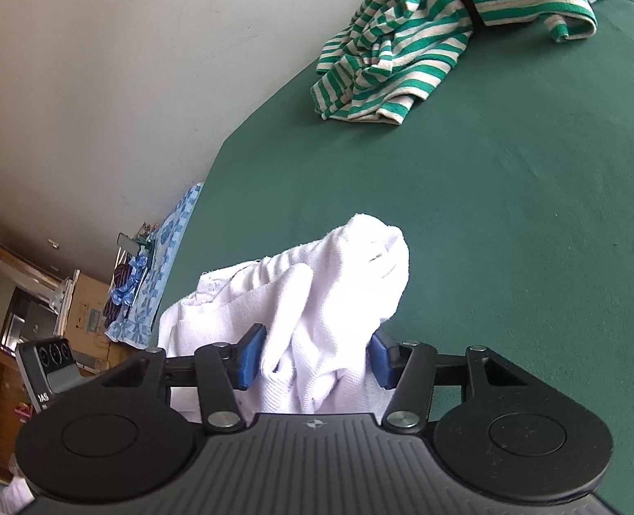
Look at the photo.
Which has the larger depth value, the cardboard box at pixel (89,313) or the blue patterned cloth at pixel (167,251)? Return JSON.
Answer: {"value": "cardboard box"}
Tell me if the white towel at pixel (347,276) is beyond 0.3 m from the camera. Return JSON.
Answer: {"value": false}
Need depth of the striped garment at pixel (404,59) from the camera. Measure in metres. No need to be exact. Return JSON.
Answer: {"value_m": 0.23}
